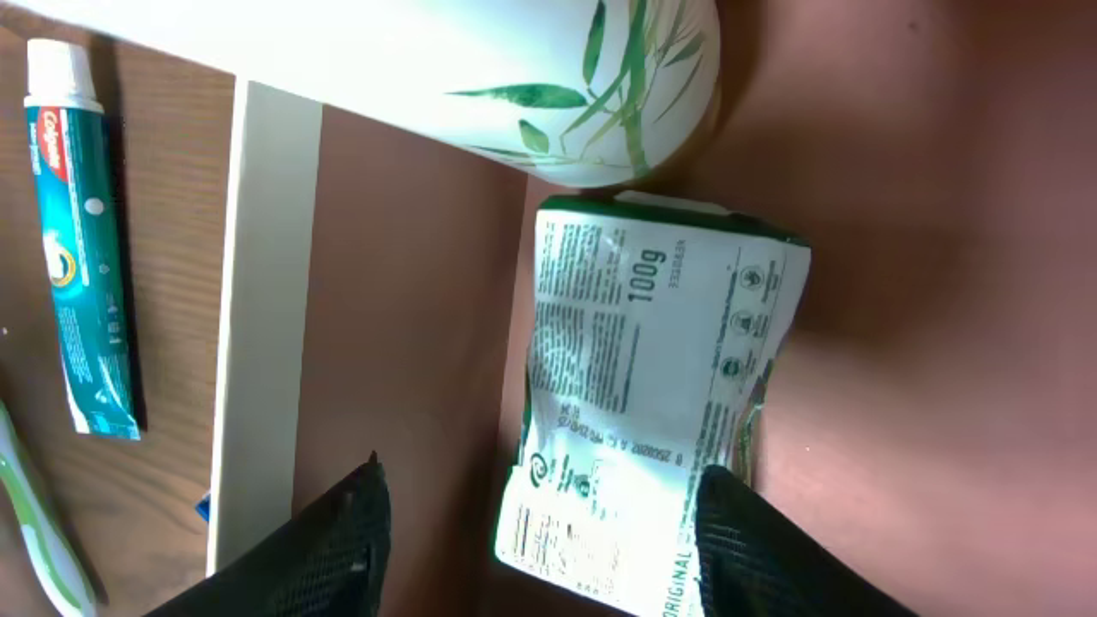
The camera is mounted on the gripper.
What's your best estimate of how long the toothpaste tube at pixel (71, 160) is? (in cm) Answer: 14.4 centimetres.
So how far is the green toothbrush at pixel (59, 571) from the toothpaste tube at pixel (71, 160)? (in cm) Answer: 17.0 centimetres.
